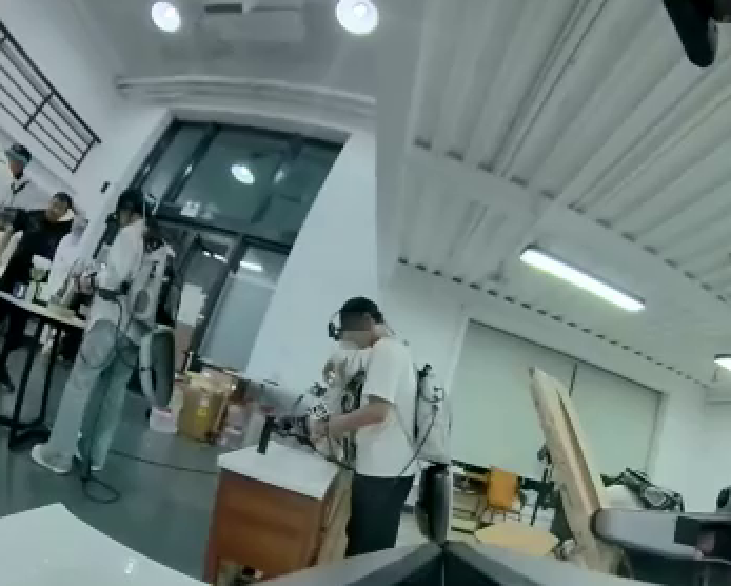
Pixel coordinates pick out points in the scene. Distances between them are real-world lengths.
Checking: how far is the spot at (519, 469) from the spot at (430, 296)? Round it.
2.6 m
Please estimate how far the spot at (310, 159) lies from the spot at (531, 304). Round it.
4.2 m
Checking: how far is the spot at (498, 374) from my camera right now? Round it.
3.8 m
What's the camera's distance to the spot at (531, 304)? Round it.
3.9 m
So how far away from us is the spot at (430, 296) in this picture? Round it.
4.1 m
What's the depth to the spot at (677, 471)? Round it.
2.9 m
